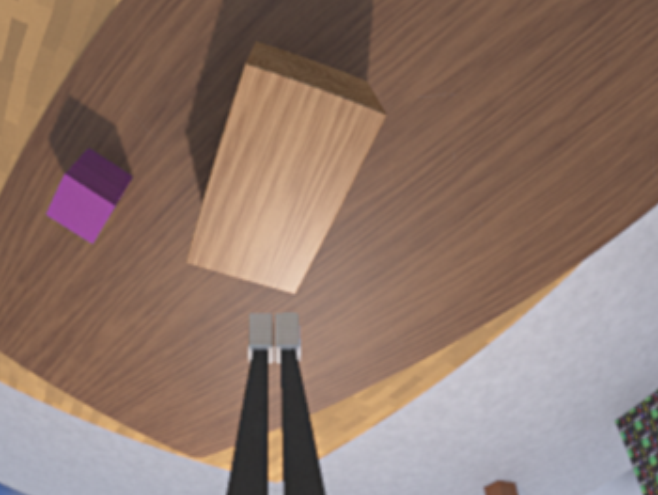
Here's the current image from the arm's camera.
Going straight from the surface at [401, 224] to the surface at [420, 232] covers 0.014 meters.
The camera is separated from the block at pixel [282, 168] by 0.174 meters.
The range from the camera to the surface at [407, 102] is 0.210 meters.
The estimated depth of the surface at [420, 232] from the camera is 0.261 meters.
